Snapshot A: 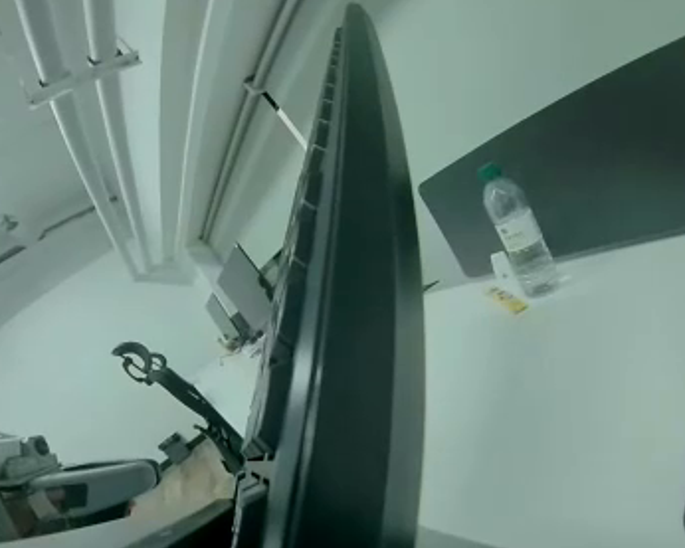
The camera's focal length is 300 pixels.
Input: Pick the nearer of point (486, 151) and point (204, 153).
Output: point (486, 151)
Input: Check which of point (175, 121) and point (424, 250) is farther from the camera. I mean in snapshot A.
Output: point (175, 121)
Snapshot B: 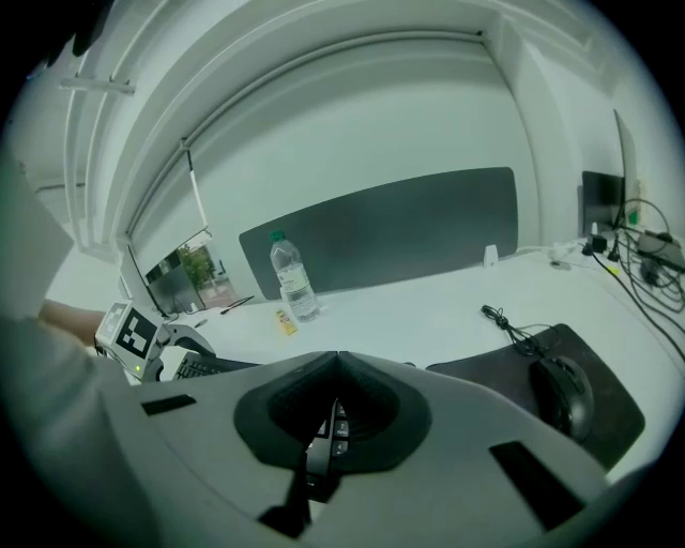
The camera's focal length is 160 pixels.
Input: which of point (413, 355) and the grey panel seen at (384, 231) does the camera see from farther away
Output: grey panel seen at (384, 231)
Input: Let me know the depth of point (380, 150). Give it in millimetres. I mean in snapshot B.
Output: 535
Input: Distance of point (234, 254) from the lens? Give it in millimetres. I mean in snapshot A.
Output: 1194
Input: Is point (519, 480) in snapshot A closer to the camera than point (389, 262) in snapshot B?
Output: Yes.
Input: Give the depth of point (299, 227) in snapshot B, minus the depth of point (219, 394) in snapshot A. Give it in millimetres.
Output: -707
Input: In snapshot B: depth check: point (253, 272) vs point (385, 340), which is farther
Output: point (253, 272)
